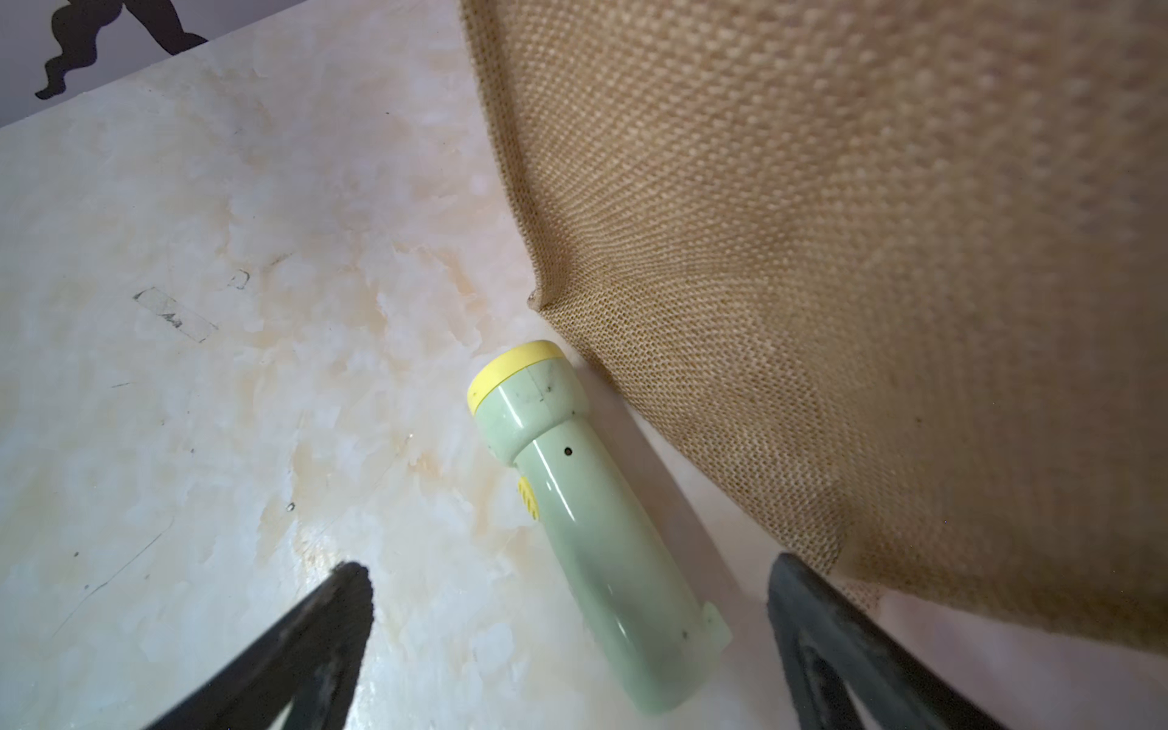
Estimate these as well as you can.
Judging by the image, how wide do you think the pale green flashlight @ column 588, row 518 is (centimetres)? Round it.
~3 cm
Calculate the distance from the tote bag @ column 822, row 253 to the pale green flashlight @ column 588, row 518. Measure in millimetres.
~104 mm
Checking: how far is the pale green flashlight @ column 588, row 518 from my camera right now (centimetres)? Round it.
~14 cm
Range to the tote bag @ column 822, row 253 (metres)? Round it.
~0.08 m
